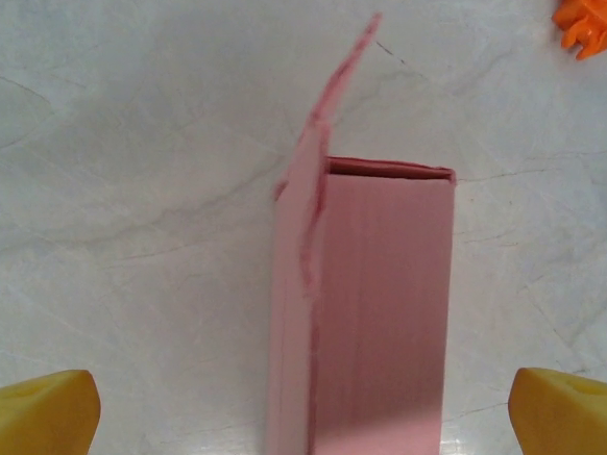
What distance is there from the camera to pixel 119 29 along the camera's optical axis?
7.45 inches

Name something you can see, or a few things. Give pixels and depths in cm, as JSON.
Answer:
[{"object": "toy", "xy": [598, 18], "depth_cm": 20.0}, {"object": "box", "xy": [379, 320], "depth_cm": 9.4}]

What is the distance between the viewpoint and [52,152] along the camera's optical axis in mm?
185

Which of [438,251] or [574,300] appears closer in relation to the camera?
[438,251]

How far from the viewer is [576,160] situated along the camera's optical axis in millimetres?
218

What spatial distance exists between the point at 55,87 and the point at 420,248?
18.0cm

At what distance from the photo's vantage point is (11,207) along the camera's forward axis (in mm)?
183

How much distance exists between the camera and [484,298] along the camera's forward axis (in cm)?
21.2

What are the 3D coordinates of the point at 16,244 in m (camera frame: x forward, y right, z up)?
(0.184, -0.131, -0.008)

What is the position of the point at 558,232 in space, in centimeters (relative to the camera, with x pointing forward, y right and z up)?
(21.7, 13.6, -0.3)

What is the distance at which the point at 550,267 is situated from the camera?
21.7 centimetres

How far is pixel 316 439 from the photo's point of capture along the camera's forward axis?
9.3 centimetres

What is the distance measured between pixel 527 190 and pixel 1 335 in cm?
26.6

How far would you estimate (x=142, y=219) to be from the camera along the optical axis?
191 millimetres

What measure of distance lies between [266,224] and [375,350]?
113 millimetres

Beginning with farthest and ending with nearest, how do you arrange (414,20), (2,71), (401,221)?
1. (414,20)
2. (2,71)
3. (401,221)

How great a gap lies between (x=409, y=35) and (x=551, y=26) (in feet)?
0.256
